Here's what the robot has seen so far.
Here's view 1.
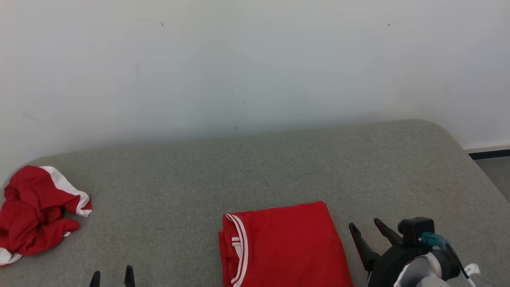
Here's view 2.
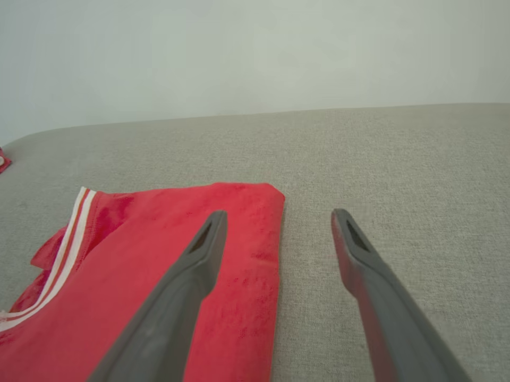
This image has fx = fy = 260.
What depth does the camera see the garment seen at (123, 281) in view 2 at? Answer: 0.204 meters
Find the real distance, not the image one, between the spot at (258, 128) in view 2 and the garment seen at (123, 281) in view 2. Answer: 0.273 meters
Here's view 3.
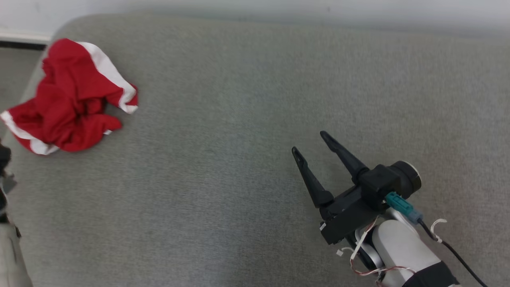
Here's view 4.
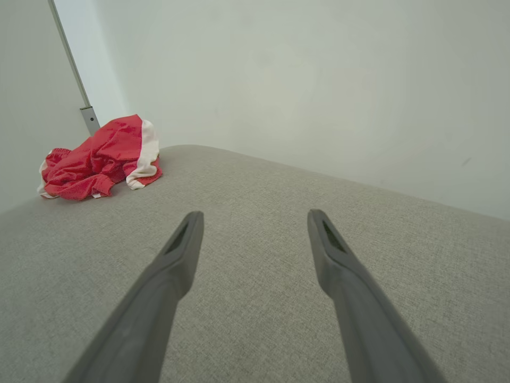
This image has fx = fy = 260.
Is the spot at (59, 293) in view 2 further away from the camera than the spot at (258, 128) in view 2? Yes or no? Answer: no
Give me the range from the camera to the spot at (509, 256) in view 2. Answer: 0.169 meters
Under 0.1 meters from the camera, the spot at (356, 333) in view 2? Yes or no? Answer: no
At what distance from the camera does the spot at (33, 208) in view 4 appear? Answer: 0.380 meters
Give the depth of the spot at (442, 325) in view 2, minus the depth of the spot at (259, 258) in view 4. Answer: -0.075 meters
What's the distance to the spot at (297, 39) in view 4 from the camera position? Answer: 0.513 meters
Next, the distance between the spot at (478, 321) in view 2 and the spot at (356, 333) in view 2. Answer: 0.081 meters
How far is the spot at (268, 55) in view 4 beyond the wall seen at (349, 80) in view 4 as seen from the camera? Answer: 0.090 meters
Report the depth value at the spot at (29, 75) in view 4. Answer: 0.874 meters
